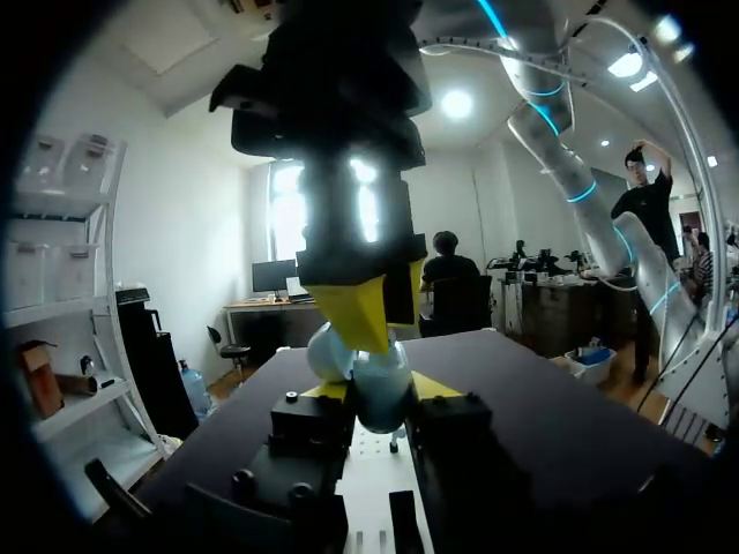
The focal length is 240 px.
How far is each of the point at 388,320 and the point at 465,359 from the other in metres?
0.47

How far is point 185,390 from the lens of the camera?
1.10m

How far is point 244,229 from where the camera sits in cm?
266.9

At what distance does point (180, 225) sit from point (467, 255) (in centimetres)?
313.1

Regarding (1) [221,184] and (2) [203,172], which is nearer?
(2) [203,172]

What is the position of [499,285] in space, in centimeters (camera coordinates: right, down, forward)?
(130.9, 3.6, 245.4)

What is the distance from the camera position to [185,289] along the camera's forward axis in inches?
64.66

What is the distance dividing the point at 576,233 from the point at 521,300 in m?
1.50

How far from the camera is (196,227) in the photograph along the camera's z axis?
181.5 centimetres

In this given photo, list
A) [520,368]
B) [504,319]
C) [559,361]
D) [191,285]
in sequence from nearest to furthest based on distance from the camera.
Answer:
[520,368] < [559,361] < [191,285] < [504,319]

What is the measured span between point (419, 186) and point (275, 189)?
186.2 cm

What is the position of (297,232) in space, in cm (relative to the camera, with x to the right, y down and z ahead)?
(-104.9, -62.9, 290.1)

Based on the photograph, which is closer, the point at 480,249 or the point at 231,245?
the point at 231,245

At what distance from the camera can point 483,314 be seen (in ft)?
5.27

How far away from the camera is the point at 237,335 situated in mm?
2348

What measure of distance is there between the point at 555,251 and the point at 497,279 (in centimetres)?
94.4

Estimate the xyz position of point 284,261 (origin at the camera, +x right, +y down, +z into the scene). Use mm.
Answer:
(-1072, -234, 2568)

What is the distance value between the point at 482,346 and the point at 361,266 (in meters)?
0.59

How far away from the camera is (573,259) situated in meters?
1.83

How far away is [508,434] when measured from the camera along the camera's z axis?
0.24 meters

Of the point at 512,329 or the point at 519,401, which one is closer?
the point at 519,401

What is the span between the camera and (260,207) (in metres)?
2.81

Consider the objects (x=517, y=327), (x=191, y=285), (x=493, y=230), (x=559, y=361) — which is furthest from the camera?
(x=493, y=230)
